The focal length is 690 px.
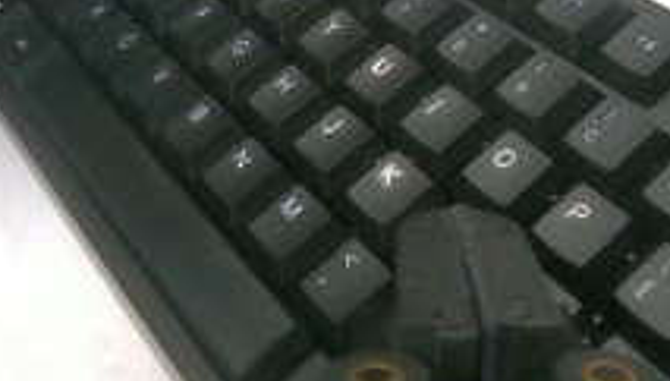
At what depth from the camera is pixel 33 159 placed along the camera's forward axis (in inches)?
7.10

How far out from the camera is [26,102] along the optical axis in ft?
0.616

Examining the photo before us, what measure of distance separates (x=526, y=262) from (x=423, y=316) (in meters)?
0.018

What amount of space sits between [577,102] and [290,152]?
62 millimetres

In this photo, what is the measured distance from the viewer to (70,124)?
17.7cm

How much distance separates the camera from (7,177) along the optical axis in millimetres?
198

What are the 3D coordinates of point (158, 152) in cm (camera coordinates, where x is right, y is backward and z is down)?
(-4.2, -16.8, -0.9)

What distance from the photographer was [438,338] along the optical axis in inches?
2.96

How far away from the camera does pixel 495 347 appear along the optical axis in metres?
0.075

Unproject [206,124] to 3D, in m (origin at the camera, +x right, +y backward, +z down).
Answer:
(-0.029, -0.162, -0.015)

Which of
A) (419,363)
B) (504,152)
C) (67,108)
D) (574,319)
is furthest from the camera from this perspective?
(67,108)

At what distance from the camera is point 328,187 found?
0.144 metres

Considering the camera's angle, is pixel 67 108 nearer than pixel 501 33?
No

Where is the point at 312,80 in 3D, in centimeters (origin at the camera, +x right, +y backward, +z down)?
(-0.5, -16.6, -2.6)

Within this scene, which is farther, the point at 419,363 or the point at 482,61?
the point at 482,61

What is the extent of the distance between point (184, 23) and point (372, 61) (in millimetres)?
56

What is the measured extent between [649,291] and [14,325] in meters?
0.144

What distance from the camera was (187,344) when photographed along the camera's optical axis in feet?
0.456

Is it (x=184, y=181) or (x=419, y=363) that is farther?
(x=184, y=181)

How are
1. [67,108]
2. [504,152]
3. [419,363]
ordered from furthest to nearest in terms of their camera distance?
1. [67,108]
2. [504,152]
3. [419,363]

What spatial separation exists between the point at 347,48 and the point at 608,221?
7.3cm

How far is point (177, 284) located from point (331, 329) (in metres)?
0.036

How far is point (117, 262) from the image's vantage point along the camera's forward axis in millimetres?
155
